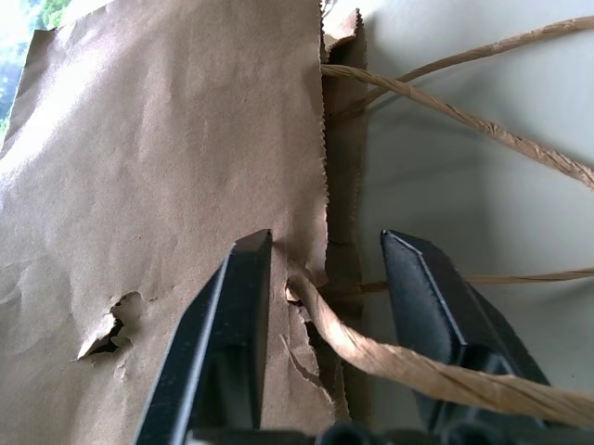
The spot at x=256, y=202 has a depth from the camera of 0.114 m.
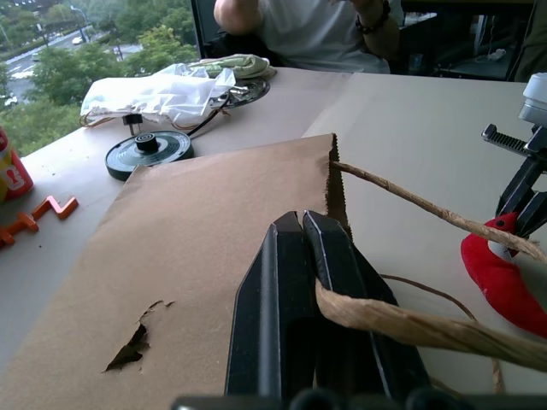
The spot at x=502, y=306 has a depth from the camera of 0.216 m.
